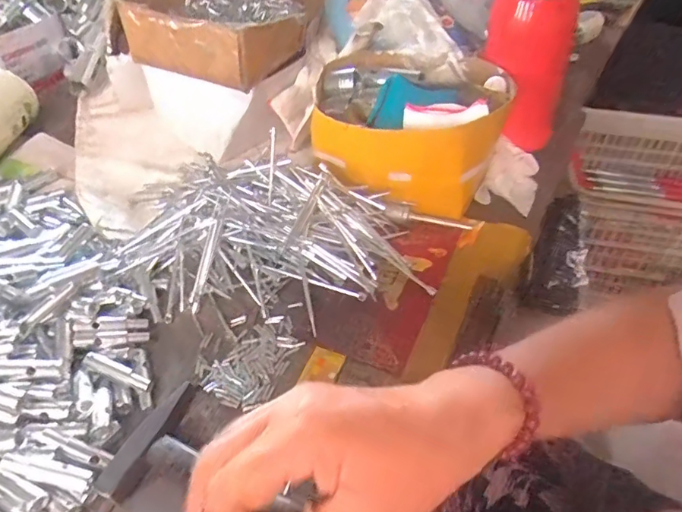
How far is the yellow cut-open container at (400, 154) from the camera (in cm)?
47.7
